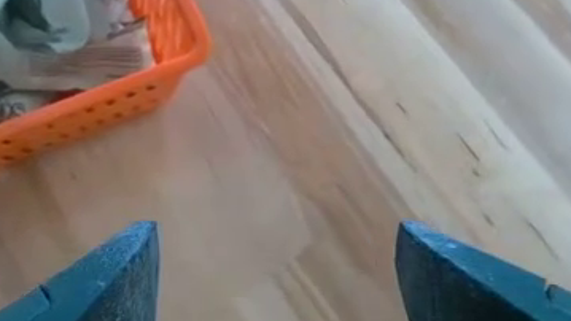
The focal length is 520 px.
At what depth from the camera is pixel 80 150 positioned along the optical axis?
198 mm

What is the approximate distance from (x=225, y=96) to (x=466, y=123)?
0.102 metres

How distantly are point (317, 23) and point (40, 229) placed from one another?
0.143 m

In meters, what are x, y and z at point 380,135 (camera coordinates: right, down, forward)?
(0.038, -0.010, 0.217)

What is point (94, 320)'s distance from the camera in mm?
68

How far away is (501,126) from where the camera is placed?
8.90 inches

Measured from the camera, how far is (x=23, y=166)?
193mm

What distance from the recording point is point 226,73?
216mm

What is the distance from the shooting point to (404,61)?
0.750 ft

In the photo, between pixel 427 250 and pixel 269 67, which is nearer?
pixel 427 250

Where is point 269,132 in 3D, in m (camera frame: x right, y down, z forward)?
(-0.007, -0.011, 0.211)

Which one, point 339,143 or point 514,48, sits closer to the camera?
point 339,143

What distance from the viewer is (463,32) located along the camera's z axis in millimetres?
237

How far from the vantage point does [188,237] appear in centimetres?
19.5

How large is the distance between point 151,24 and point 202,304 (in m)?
0.105

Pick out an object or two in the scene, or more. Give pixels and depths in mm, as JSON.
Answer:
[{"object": "orange tray", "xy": [7, 127], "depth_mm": 146}]

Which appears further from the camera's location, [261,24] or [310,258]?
[261,24]

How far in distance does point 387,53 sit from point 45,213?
0.156 meters
